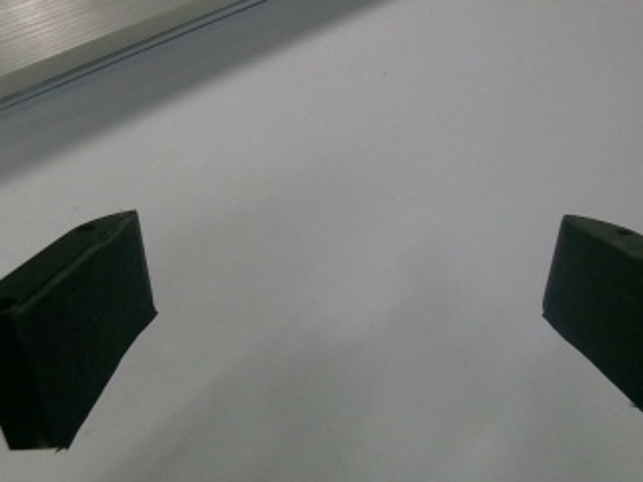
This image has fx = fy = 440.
Q1. The spot at pixel (493,107) is how far from the camera, in centimeters? Reply in plain English.
A1. The depth of the spot at pixel (493,107) is 20.8 cm.

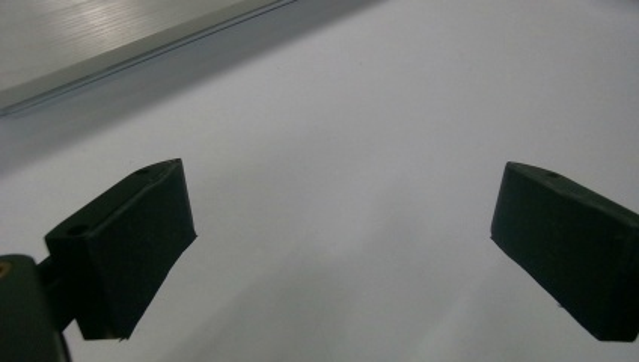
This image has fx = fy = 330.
Q2. The spot at pixel (249,335) is how far from the camera, in centimeters? Reply in plain English.
A2. The depth of the spot at pixel (249,335) is 12.2 cm.

